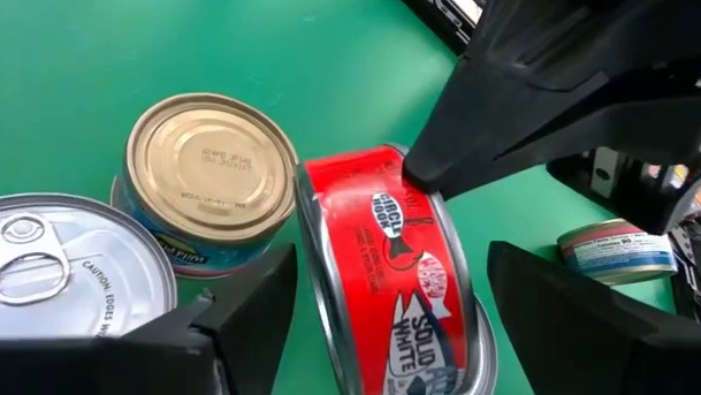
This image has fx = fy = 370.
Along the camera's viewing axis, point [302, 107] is 28 centimetres out.
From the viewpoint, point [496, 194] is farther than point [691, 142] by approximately 26 centimetres.
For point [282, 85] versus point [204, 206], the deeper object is point [282, 85].
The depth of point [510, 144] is 10 centimetres.
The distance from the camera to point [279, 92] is 28 centimetres.
